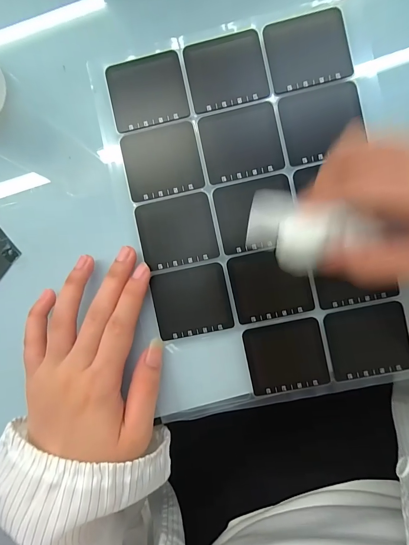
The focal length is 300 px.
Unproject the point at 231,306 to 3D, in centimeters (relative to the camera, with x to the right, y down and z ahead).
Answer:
(2.0, 2.5, 21.9)

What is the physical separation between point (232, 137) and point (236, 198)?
1.74 inches

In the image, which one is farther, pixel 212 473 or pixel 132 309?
pixel 212 473

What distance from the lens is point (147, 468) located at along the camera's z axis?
201 millimetres

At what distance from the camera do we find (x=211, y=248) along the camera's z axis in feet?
0.717

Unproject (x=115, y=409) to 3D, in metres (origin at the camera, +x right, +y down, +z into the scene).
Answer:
(-0.058, 0.090, 0.194)

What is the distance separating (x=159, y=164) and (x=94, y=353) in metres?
0.143

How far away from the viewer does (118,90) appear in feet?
0.725

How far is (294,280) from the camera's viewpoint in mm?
215

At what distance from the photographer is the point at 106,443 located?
0.615 feet

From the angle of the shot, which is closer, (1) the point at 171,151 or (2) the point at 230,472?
(1) the point at 171,151

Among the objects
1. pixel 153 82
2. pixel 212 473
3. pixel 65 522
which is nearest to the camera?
pixel 65 522

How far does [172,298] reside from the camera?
0.728ft

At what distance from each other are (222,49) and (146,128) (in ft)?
0.258

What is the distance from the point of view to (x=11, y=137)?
0.857 feet

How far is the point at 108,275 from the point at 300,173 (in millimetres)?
155

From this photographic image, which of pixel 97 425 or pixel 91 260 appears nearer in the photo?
pixel 97 425

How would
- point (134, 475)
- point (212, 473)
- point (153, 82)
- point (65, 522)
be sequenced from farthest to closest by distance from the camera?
point (212, 473) → point (153, 82) → point (134, 475) → point (65, 522)

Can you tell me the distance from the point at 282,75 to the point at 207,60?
0.055m

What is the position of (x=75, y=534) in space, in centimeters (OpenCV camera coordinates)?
(-8.2, 16.7, 18.8)

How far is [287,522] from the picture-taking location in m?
0.268

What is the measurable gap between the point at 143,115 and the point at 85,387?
196mm

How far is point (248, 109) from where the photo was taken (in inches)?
8.44
